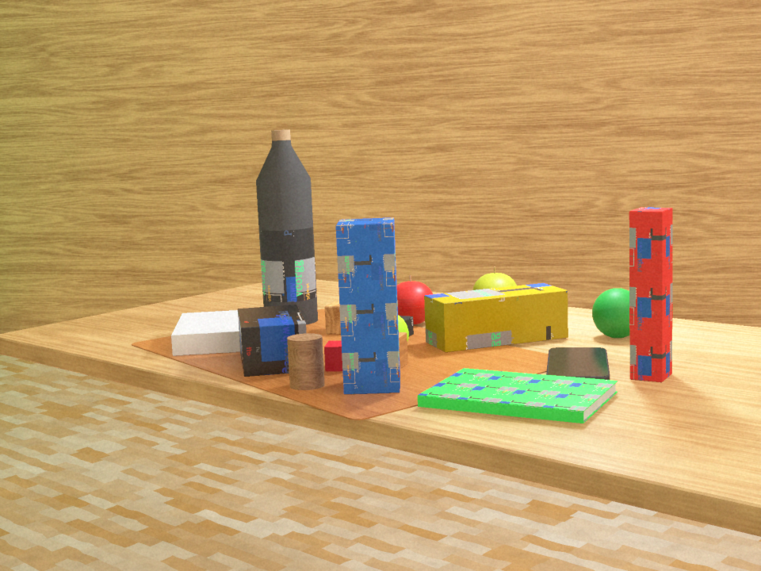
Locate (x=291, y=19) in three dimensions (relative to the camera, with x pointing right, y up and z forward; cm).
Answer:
(-38.7, 115.3, 468.7)

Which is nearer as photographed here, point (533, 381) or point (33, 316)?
point (533, 381)

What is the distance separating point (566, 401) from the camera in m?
1.190

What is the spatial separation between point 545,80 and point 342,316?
3390mm

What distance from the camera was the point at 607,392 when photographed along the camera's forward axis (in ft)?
4.065

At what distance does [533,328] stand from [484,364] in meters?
0.147

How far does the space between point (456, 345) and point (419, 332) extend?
0.143 metres

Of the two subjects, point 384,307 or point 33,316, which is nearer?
point 384,307

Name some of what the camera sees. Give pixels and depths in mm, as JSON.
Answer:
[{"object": "book", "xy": [520, 395], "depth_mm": 1223}, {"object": "box", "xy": [495, 316], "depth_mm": 1524}]

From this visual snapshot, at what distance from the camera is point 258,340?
4.633 feet

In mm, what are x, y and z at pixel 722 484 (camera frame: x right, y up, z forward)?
(304, -177, 961)

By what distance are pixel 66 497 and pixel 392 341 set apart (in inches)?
77.72

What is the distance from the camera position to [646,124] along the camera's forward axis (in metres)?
4.419

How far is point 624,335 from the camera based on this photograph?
1.540 metres

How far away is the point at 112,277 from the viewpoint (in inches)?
200.62

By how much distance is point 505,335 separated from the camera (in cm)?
153.3

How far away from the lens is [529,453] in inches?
42.10

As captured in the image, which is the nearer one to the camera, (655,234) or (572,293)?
(655,234)
